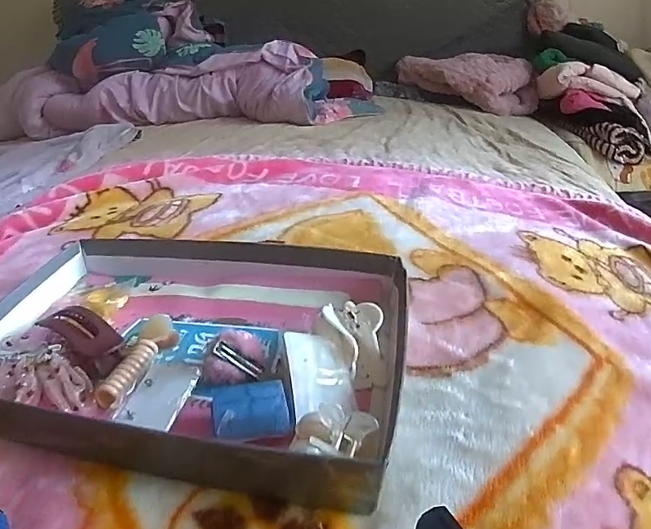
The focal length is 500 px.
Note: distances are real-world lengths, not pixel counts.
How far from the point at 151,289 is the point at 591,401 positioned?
37.0 cm

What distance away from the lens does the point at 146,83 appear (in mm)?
1385

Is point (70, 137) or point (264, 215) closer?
point (264, 215)

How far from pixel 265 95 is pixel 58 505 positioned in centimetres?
121.3

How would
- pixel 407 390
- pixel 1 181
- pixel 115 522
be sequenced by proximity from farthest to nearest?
pixel 1 181
pixel 407 390
pixel 115 522

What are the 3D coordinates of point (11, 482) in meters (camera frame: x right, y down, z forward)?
(-0.177, 0.121, 0.225)

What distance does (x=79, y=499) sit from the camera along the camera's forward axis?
22.1 centimetres

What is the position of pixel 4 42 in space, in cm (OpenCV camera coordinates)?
(-169.7, -140.2, 226.7)

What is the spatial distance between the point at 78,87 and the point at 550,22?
5.670 feet

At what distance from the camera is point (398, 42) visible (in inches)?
74.33

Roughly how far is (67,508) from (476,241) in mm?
482

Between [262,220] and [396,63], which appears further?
[396,63]

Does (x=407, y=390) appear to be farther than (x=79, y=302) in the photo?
No

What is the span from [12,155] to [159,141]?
0.427m

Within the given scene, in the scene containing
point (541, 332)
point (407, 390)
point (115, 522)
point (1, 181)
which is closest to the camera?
point (115, 522)

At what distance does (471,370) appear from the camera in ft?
1.112

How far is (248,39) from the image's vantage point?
198.7 cm

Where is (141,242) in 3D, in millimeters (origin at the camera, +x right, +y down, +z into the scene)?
(-167, -24, 443)

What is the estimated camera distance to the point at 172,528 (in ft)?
0.698

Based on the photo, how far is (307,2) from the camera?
1907 mm

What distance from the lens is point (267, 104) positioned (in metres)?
1.279

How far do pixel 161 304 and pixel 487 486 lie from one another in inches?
11.53

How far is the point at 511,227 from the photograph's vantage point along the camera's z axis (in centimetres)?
60.8
